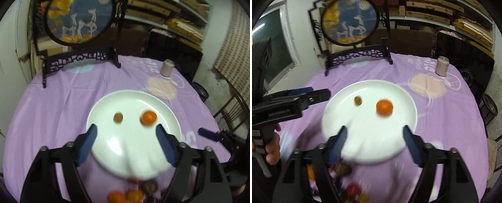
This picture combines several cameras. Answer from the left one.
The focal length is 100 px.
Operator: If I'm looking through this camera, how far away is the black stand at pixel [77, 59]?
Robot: 40.0 cm from the camera.
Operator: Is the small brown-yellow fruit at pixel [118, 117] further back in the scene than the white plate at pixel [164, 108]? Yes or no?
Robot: No.
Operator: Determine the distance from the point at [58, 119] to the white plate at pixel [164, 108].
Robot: The distance is about 33.0 cm.
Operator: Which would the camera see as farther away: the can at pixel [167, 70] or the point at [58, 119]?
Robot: The can at pixel [167, 70] is the farther one.
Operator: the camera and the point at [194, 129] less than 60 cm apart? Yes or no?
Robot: Yes.
